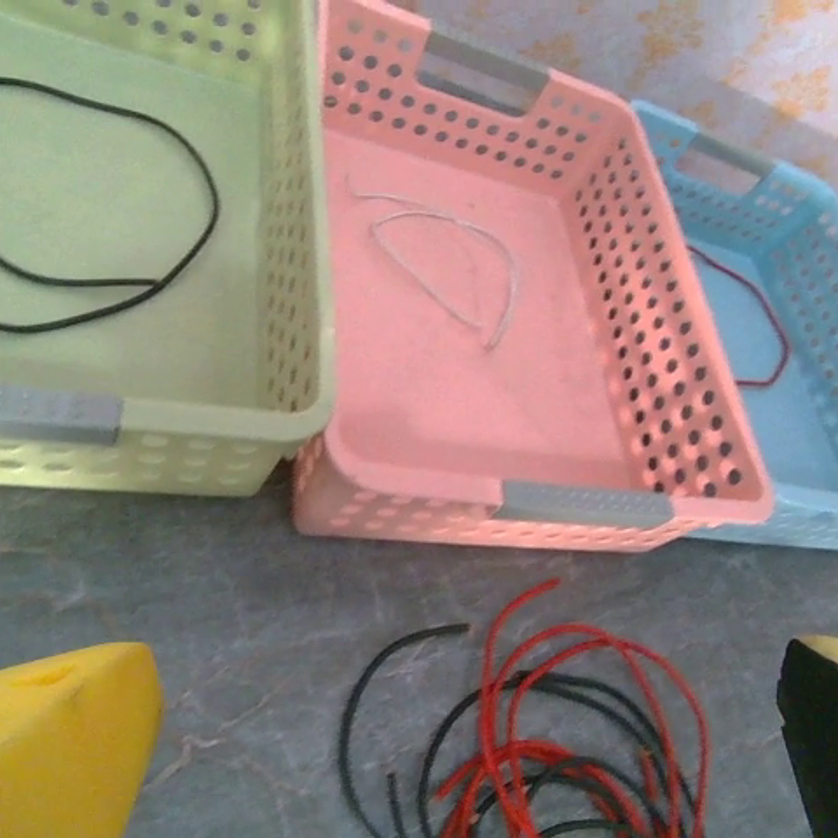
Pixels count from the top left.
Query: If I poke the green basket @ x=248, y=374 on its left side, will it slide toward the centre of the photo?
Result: yes
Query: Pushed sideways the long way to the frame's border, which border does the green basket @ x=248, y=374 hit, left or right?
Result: right
